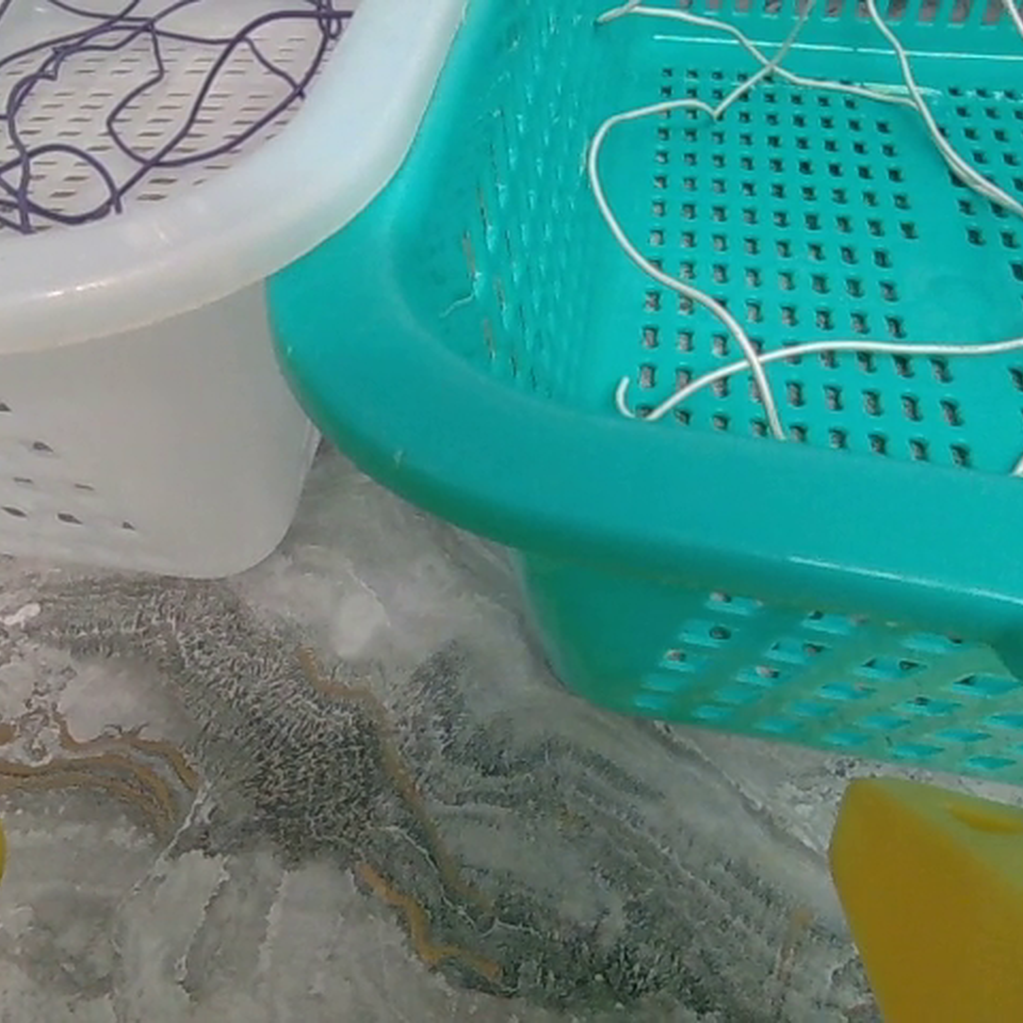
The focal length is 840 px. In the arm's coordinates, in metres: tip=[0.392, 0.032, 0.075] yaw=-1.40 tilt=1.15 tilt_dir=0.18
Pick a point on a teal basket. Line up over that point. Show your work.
Teal basket: at (851, 587)
Where the gripper would land: (421, 950)
Error right in the picture ≈ 0.032 m
Error up in the picture ≈ 0.001 m
Picture right, in the arm's axes = (cos(yaw), sin(yaw)) = (cos(-1.40), sin(-1.40)) = (0.170, -0.985)
Picture up, in the arm's axes = (-sin(yaw), cos(yaw)) = (0.985, 0.170)
Move = error right × picture right + error up × picture up = 0.032 × (0.170, -0.985) + 0.001 × (0.985, 0.170) = (0.006, -0.031) m
Goal = tip + move = (0.392, 0.032) + (0.006, -0.031) = (0.398, 0.001) m
Length of the move = √(0.006² + (-0.031)²) = 0.032 m
Lined up before the move (within 0.02 m)? 0.032 ≥ 0.02, so no
